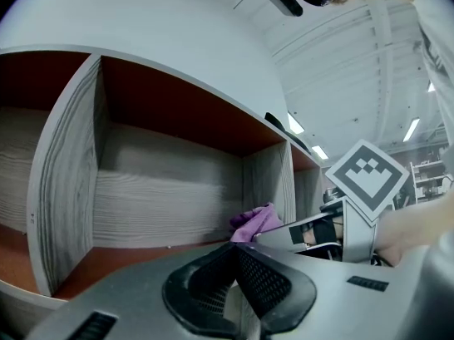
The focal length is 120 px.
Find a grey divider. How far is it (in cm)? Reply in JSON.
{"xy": [267, 170], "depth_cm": 26.9}
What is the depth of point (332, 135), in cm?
269.6
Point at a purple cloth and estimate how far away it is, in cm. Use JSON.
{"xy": [262, 219], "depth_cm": 17.3}
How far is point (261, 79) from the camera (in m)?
0.518
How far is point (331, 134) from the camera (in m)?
2.631
